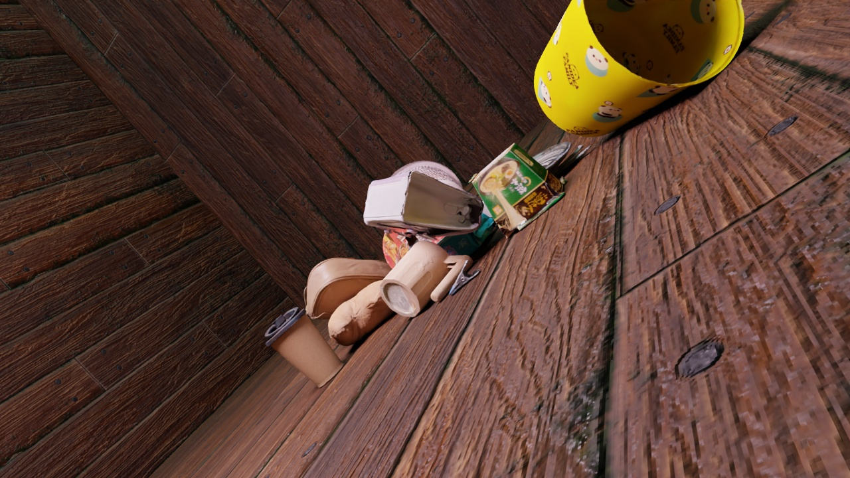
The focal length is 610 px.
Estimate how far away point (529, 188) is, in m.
1.091
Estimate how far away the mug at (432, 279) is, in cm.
97.9
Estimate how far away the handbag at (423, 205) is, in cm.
102.8
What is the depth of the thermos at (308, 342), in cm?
110.1
